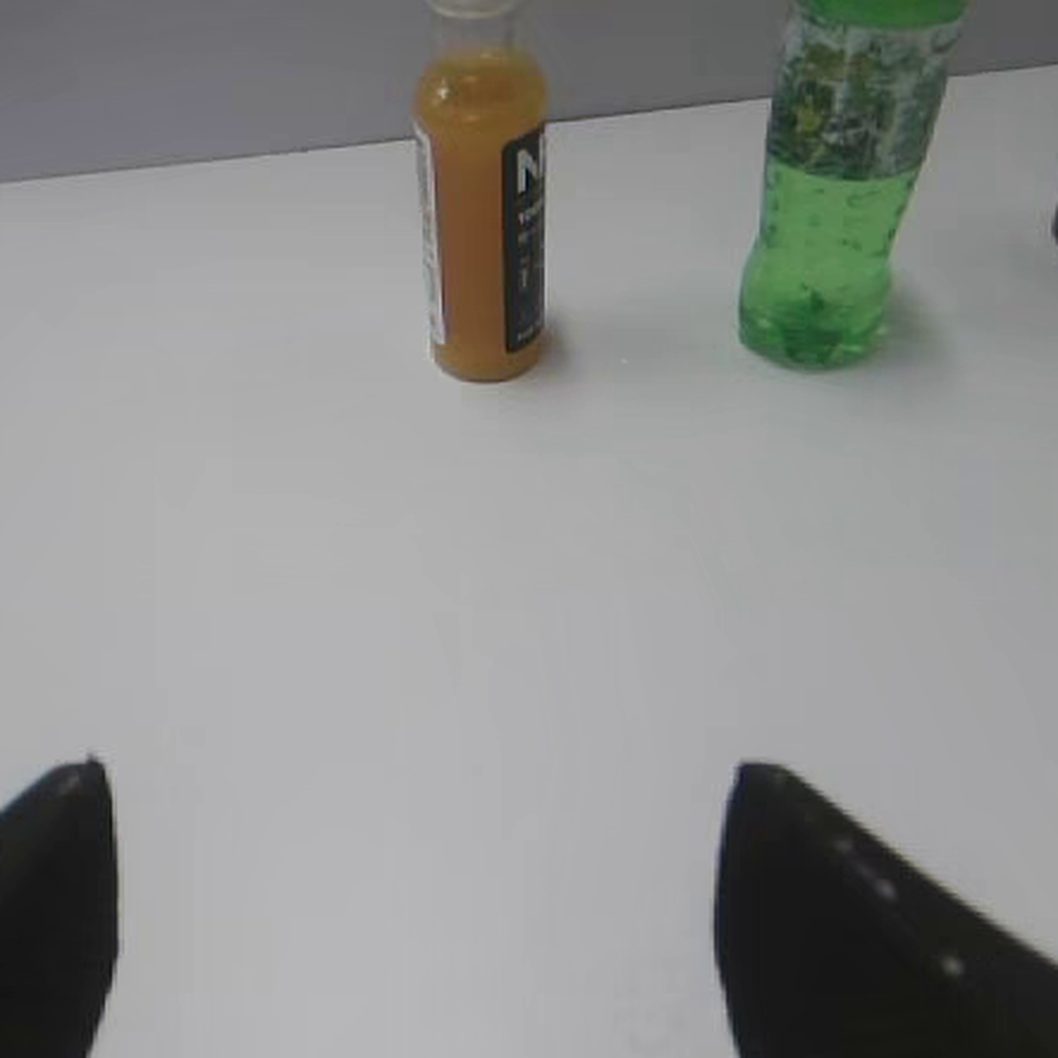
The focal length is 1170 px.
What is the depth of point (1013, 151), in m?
0.581
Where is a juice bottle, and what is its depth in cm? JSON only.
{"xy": [483, 96], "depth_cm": 40.0}
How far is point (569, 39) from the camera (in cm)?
59.5
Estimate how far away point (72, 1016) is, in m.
0.107
